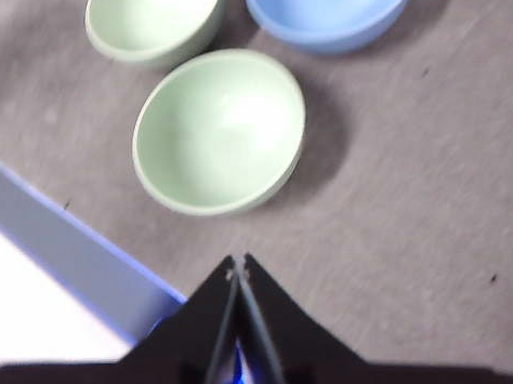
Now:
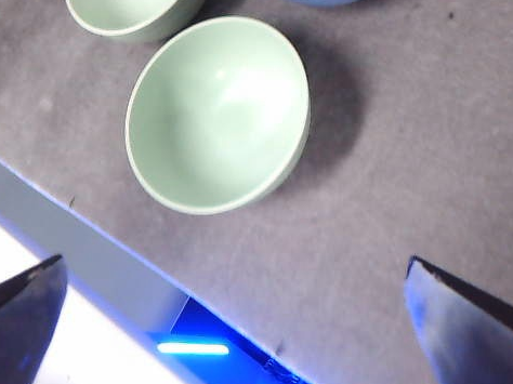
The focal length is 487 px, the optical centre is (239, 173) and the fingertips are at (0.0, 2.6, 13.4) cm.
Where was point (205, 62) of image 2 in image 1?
[210, 88]
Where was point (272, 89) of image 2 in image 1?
[268, 117]
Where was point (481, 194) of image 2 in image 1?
[446, 219]
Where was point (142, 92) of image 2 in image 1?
[151, 109]
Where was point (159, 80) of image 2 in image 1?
[167, 100]
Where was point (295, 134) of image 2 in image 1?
[288, 155]
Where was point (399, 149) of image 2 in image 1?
[378, 177]
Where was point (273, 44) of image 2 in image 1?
[274, 78]
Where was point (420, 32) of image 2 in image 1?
[399, 83]
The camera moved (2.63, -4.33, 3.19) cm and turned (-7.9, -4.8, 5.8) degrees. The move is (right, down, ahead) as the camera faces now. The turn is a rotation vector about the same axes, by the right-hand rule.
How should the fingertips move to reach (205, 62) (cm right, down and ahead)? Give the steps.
Same point in image 1: (210, 88)
Lens distortion: small
Corrected for the turn = (210, 88) rotated by (7.9, 4.8, -5.8) degrees = (238, 18)
Parallax in y = 18 - 62 = -44 px
Pixels from centre = 18 - 173 = -155 px
Depth = (focal length × move down - pixels from centre × move ahead) / parallax = (487 × (-4.33) - (-155) × 3.19) / (-44) = (-2108.71 - (-494.45)) / (-44) = -1614.26 / (-44) = 36.7 cm
Right of the camera = (x - centre x) × depth / focal length = (205 - 239) × 36.7 / 487 = -2.6 cm
Down from the camera = (y - centre y) × depth / focal length = (62 - 173) × 36.7 / 487 = -8.4 cm
Offset = (right, down, depth) - fingertips = (-2.6, -8.4, 36.7) - (0.0, 2.6, 13.4) = (-2.6, -11.0, 23.3) cm
Would the fingertips close on that exact spot? no
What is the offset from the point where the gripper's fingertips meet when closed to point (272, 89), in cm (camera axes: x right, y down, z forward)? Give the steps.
Same point in image 1: (268, 117)
Lens distortion: small
Corrected for the turn = (268, 117) rotated by (7.9, 4.8, -5.8) degrees = (301, 42)
Parallax in y = 42 - 89 = -47 px
Pixels from centre = 42 - 173 = -131 px
Depth = (focal length × move down - pixels from centre × move ahead) / parallax = (487 × (-4.33) - (-131) × 3.19) / (-47) = (-2108.71 - (-417.89)) / (-47) = -1690.82 / (-47) = 36.0 cm
Right of the camera = (x - centre x) × depth / focal length = (272 - 239) × 36.0 / 487 = 2.4 cm
Down from the camera = (y - centre y) × depth / focal length = (89 - 173) × 36.0 / 487 = -6.2 cm
Offset = (right, down, depth) - fingertips = (2.4, -6.2, 36.0) - (0.0, 2.6, 13.4) = (2.4, -8.8, 22.6) cm
Would the fingertips close on that exact spot? no
